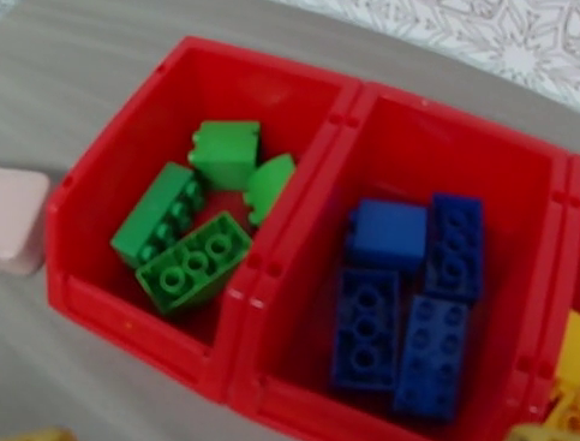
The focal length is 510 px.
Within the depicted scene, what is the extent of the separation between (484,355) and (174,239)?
188 millimetres

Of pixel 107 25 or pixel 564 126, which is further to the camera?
pixel 107 25

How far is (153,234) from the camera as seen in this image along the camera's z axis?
0.280 meters

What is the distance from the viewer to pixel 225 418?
0.833 feet

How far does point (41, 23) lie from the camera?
1.533ft

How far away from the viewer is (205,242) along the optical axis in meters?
0.290

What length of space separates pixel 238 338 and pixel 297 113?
146 millimetres

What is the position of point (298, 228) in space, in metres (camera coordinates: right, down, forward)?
(0.004, 0.004, 0.220)

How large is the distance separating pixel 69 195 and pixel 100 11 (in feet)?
1.025

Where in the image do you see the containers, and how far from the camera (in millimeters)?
[180, 356], 233 millimeters

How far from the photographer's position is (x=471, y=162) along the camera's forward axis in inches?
10.45

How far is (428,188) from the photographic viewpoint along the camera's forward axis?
0.980 ft

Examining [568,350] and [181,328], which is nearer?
[568,350]

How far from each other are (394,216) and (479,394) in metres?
0.107

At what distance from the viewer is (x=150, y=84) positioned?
10.93 inches

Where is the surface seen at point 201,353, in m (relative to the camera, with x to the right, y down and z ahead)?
(-0.041, 0.062, 0.226)

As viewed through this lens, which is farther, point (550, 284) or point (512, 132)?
point (512, 132)

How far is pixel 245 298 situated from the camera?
0.206m
